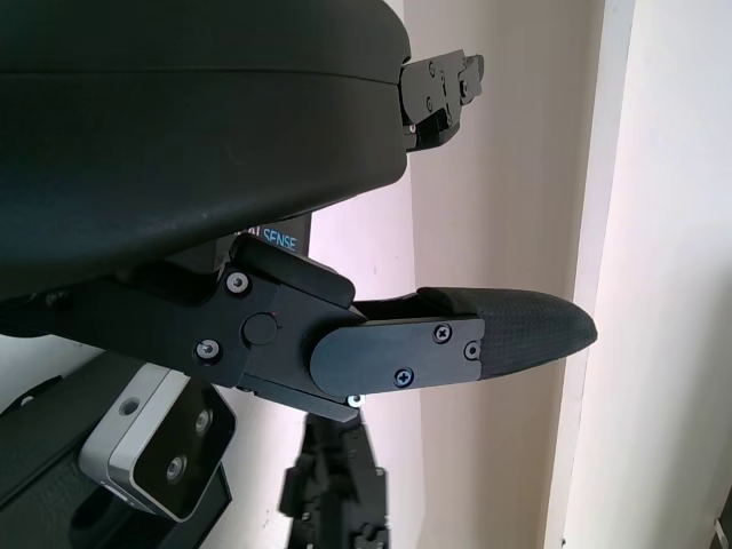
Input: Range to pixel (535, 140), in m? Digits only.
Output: 0.425
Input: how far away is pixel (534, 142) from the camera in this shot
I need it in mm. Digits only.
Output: 426
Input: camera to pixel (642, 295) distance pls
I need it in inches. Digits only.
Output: 17.2
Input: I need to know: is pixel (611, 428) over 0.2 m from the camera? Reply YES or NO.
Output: YES
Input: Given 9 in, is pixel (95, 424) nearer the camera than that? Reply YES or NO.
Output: YES
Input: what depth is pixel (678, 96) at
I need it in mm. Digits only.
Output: 373
